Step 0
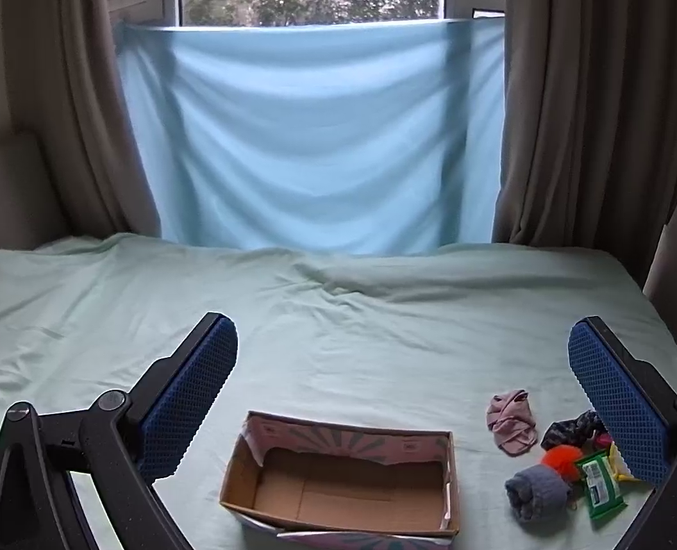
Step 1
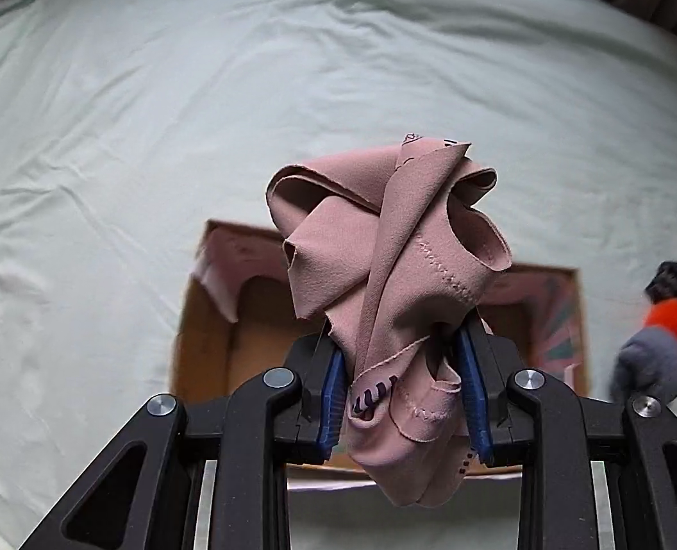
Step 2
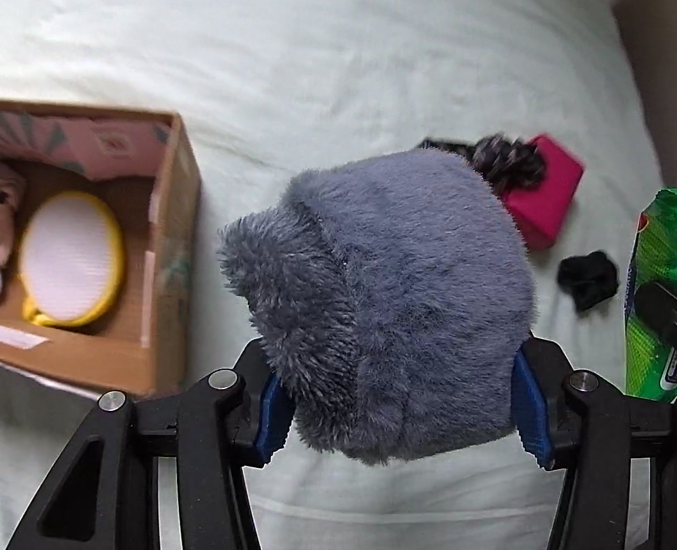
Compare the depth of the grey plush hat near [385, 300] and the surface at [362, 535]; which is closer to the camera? The grey plush hat near [385, 300] is nearer the lens.
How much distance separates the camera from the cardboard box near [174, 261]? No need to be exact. 25 cm from the camera.
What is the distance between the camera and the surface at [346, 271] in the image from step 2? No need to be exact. Estimated at 8 cm.
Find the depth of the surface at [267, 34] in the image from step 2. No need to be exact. The depth is 33 cm.
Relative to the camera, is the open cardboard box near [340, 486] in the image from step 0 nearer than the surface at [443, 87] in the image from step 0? Yep
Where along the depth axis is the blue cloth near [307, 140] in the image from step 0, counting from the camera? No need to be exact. Maybe 115 cm.
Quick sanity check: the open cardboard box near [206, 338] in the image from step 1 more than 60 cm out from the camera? Nope
